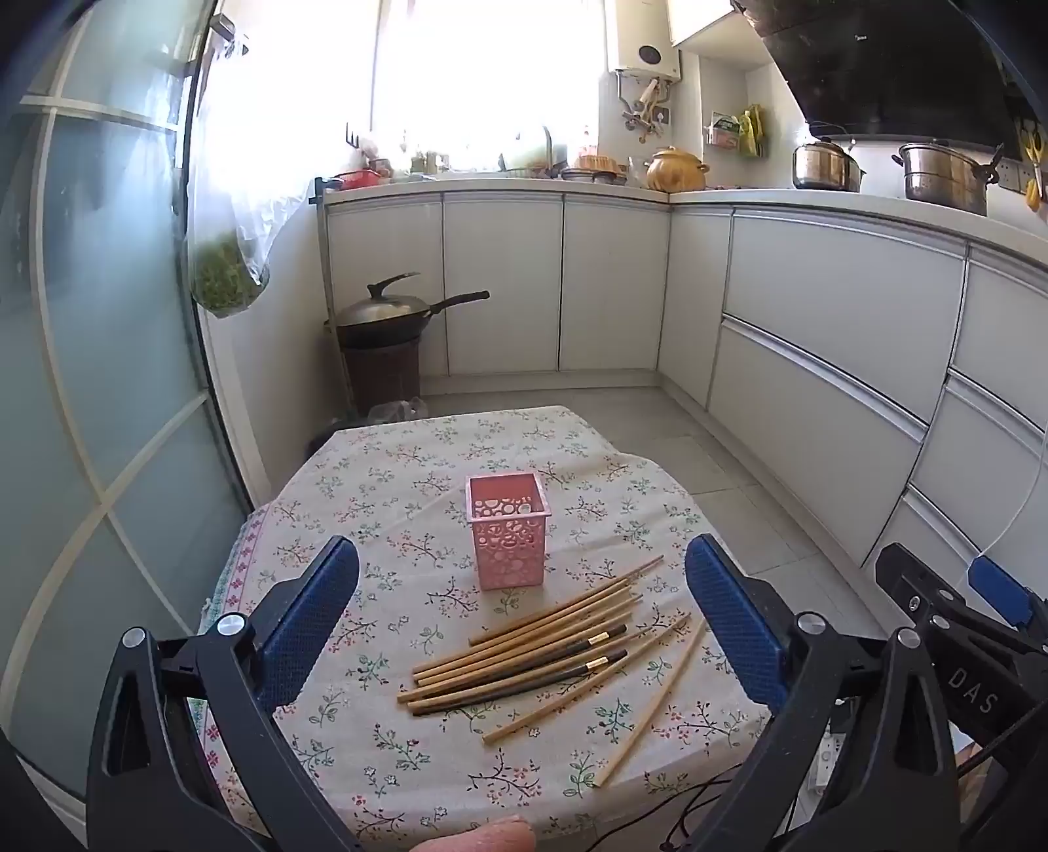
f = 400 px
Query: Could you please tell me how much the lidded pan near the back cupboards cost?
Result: I can't tell its price from the photo.
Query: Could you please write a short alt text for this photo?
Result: A gripper faces a pink basket and scattered chopsticks on a floral tablecloth in a kitchen.
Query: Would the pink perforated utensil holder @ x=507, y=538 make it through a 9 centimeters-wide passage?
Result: Yep.
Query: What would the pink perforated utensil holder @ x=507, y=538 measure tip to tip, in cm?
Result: 12.1 centimeters.
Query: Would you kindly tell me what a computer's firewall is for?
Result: Blocking unwanted network traffic.
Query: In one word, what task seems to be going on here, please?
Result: Tidying
